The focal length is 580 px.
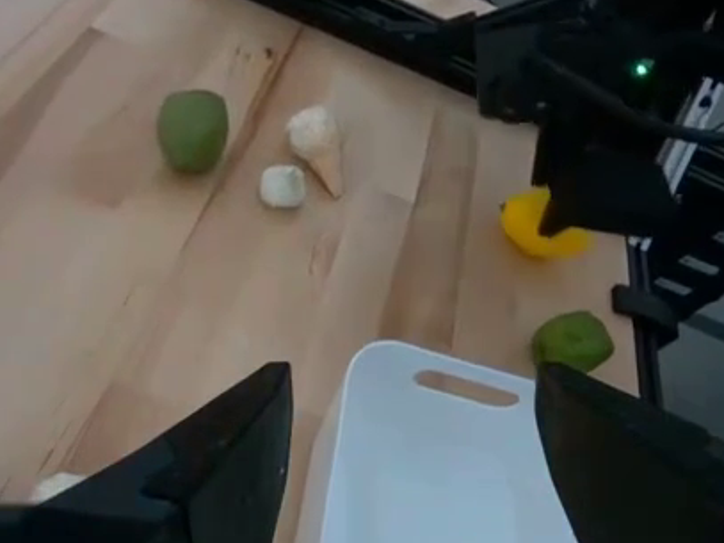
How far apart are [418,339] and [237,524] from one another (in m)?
0.308

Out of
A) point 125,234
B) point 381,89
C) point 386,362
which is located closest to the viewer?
point 386,362

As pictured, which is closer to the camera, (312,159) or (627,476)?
(627,476)

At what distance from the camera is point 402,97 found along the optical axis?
51.6 centimetres

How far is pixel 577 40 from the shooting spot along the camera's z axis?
1.031 feet

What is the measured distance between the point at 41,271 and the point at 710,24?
37.5 centimetres

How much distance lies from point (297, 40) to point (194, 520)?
1.670 ft

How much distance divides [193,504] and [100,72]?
431 mm

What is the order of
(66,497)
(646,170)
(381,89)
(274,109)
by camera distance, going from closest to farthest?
(66,497) < (646,170) < (274,109) < (381,89)

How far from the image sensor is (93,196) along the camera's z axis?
0.359 meters

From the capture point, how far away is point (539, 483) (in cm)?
31.7

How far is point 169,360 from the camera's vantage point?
31.7cm

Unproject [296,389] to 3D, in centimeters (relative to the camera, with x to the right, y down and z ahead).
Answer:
(-3.8, 6.8, 33.0)

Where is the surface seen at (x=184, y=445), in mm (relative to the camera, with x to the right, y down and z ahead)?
(-22, 22, 71)

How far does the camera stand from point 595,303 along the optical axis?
0.448 meters

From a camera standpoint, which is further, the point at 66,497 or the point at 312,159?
the point at 312,159

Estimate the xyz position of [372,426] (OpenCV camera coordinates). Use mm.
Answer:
(6, 88, 324)

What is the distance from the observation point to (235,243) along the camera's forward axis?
37.3 cm

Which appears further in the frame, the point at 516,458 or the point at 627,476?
the point at 516,458

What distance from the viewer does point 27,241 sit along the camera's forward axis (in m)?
0.329

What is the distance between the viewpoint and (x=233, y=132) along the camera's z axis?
1.401 ft

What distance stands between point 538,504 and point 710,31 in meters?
0.261

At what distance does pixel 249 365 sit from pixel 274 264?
0.074 metres
